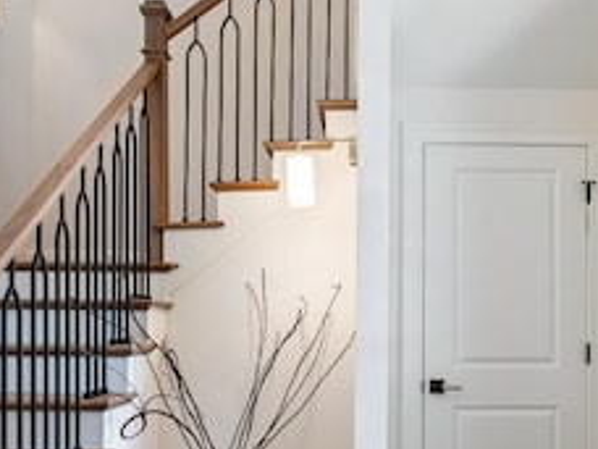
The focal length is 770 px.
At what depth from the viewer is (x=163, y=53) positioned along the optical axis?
12.1ft

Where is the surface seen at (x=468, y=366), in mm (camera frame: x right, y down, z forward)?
(731, 611, 3212)

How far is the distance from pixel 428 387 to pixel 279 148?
1246 mm

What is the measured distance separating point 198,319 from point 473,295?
3.96 ft

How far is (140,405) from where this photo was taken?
3.15m

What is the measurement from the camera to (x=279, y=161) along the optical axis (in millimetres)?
3527

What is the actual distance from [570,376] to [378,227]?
1139mm

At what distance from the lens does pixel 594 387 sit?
3.15 m

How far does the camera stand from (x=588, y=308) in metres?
3.21

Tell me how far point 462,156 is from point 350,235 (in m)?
0.60

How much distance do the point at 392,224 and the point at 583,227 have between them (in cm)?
83

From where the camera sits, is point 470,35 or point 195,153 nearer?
point 470,35

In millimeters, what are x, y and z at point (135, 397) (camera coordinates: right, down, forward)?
(-623, 681, 3031)

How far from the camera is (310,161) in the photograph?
340 centimetres

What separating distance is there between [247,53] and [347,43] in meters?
0.66

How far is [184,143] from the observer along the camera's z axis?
4.21 m

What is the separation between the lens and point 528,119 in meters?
3.33

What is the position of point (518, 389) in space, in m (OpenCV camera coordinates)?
(0.95, 0.71, 3.18)

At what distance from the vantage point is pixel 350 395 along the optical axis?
3384 mm

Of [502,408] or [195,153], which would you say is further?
[195,153]
